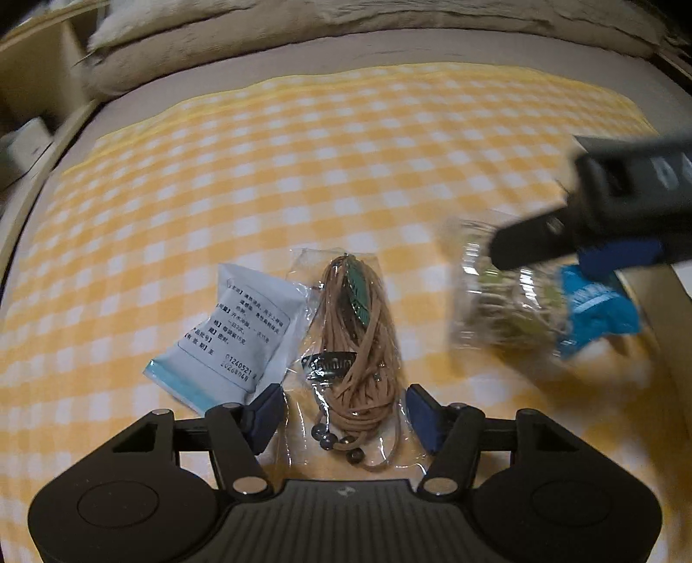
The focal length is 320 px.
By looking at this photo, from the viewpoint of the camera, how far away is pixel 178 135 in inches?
11.75

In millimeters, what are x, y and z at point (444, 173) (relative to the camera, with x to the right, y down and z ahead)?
(84, -120, 244)

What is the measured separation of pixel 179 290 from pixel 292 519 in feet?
0.60

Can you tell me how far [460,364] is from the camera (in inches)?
6.53

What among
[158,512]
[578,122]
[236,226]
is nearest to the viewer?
[158,512]

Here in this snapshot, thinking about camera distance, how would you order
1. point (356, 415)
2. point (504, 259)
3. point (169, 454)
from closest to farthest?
point (169, 454)
point (504, 259)
point (356, 415)

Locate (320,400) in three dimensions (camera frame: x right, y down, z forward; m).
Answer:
(-0.011, 0.039, 0.145)

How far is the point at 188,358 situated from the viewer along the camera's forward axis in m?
0.14

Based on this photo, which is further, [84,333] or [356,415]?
[84,333]

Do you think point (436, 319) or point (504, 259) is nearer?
point (504, 259)

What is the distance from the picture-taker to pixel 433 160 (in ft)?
0.83

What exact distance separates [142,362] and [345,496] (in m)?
0.17

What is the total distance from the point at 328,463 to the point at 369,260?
4.90 inches

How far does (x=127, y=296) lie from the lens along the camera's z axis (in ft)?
0.63

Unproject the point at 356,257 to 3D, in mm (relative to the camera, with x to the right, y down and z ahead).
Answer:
(7, -38, 205)

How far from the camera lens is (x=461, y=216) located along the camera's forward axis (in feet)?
0.72

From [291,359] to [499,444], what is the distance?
10.5cm

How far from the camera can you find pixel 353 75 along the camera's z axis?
0.35 m

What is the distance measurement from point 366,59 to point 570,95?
12.97 inches

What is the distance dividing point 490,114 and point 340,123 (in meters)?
0.17

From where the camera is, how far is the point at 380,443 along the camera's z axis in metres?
0.14

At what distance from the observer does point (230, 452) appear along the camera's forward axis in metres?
0.07
